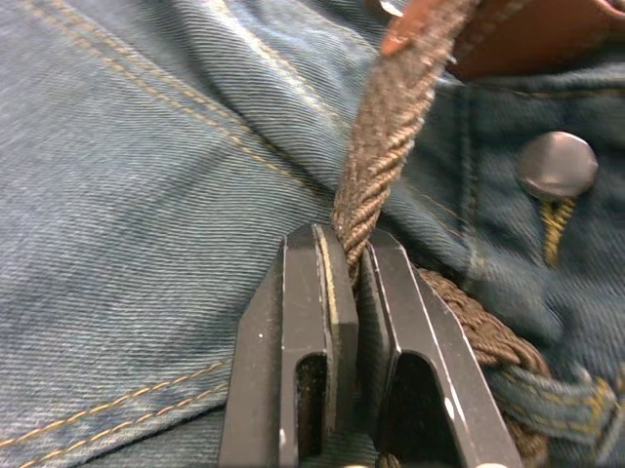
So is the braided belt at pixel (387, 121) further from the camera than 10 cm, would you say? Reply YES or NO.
NO

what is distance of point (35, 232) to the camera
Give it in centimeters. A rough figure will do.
8 cm

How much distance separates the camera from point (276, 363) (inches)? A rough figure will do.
2 in

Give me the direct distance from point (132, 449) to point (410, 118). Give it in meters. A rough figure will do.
0.08 m

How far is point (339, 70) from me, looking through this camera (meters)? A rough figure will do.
0.12 m

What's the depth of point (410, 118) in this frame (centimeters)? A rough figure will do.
7 cm

